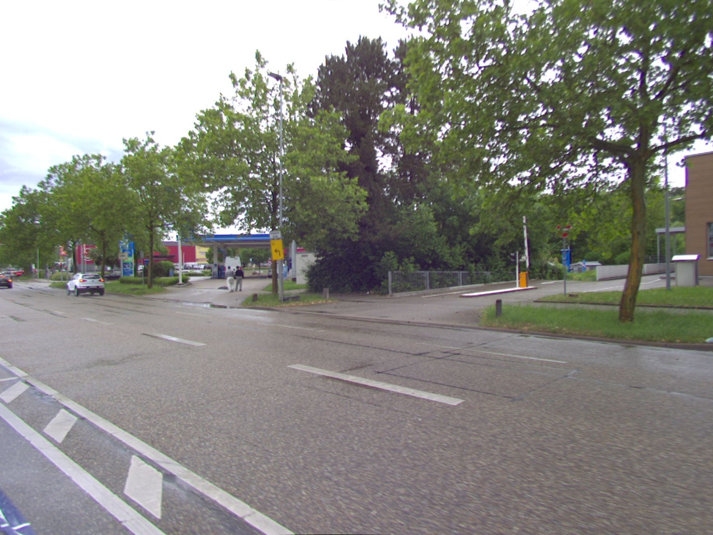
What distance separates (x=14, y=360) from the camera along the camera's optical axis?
7767 mm

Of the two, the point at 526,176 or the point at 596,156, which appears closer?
the point at 596,156

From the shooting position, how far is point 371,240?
2352 centimetres

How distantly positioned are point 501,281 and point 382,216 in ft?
31.8

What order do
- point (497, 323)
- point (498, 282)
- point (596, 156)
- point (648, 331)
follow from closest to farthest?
point (648, 331) < point (497, 323) < point (596, 156) < point (498, 282)

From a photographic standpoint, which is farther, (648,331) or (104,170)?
(104,170)

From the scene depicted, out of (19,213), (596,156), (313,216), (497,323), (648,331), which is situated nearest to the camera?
(648,331)

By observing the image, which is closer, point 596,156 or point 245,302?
point 596,156

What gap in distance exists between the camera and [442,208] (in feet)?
83.5

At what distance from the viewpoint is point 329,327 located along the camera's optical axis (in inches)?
507

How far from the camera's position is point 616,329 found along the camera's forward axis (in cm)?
1065

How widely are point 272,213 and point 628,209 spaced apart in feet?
49.9

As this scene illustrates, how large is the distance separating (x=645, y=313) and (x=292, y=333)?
9415mm

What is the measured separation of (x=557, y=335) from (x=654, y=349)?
1.92 m

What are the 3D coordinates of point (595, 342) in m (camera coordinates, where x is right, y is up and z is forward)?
(5.78, -1.77, 11.02)

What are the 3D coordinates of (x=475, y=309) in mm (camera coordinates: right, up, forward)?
(4253, -1467, 16094)

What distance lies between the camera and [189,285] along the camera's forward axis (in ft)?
138

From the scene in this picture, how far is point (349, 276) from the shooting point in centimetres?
2492

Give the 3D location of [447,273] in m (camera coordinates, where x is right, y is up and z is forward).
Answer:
(5.26, -0.31, 26.13)

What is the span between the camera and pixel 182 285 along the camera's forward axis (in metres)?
41.0

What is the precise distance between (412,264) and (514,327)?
543 inches

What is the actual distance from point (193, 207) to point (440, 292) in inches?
728

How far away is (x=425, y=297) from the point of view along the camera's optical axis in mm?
22667
